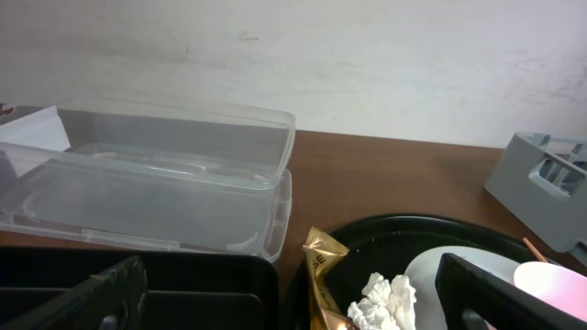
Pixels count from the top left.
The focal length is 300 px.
Q1. The black tray seen at (x=213, y=290), relative to the gripper: left side or right side? Format: JSON
A1. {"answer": "left"}

Q2. What's the left-right separation from the fingertips to the chopstick? In cm, please. Format: JSON Positive means left.
A2. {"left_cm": -28.2}

